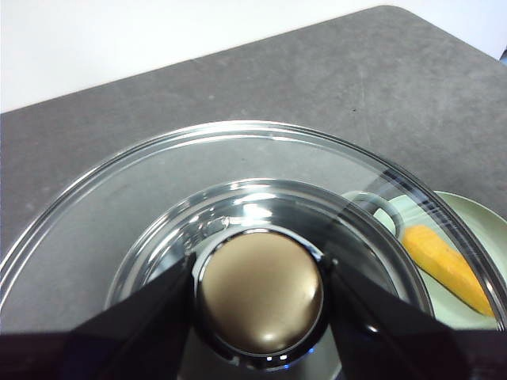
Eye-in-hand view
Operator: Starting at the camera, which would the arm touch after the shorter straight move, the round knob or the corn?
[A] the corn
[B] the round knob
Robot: B
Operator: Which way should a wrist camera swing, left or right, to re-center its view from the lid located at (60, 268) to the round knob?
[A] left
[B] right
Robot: B
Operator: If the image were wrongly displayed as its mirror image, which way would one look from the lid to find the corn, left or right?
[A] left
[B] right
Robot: A
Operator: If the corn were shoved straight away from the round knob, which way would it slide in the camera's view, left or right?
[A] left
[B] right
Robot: B
